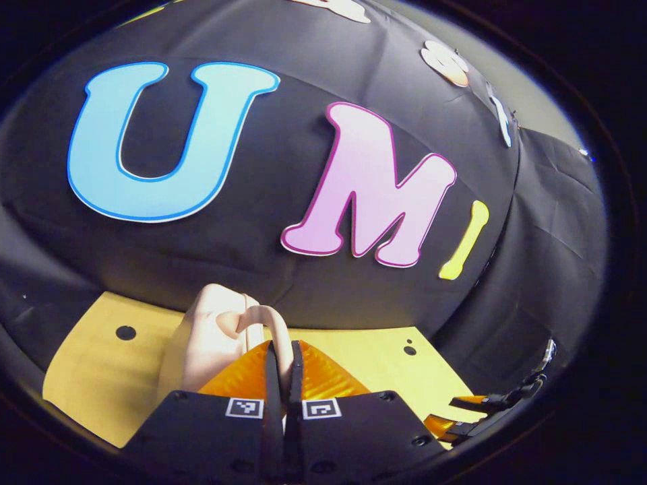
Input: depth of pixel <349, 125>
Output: 11.5 inches
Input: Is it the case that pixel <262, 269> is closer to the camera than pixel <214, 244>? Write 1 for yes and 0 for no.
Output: 0
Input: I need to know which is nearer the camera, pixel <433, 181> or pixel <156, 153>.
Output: pixel <156, 153>
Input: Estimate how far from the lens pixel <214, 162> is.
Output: 10.0 inches
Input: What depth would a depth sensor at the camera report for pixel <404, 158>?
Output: 14.3 inches
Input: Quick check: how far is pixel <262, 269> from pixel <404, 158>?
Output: 14.1 inches
